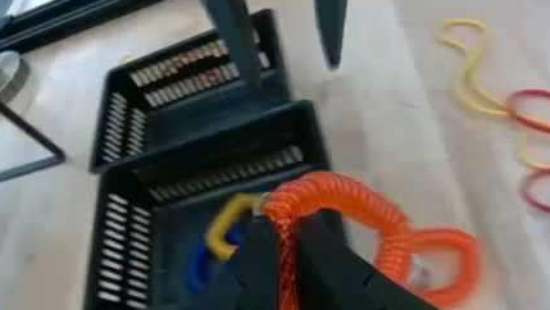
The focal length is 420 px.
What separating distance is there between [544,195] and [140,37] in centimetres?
41.4

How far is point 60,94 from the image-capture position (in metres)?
0.462

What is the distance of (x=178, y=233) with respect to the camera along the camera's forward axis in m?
0.299

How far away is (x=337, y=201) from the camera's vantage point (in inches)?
4.58

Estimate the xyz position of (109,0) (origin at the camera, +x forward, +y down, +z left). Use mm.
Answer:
(511, -195, 210)

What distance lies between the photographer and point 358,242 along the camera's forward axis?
25.7cm

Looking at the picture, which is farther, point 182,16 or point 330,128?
point 182,16

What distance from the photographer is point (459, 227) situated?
243 millimetres

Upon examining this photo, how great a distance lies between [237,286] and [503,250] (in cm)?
20.8

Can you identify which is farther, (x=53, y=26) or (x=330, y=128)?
(x=53, y=26)

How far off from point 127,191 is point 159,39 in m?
0.227

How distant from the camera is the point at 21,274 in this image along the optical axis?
32.8 cm

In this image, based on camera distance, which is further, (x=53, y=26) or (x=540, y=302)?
(x=53, y=26)

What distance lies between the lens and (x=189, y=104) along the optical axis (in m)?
0.374

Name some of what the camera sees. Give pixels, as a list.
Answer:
- black mesh tray (150, 203)
- orange coil band (344, 214)

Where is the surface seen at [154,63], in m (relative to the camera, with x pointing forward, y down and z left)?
(0.350, -0.079, 0.104)

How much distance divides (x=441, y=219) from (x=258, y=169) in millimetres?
123

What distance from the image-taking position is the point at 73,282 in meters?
0.307
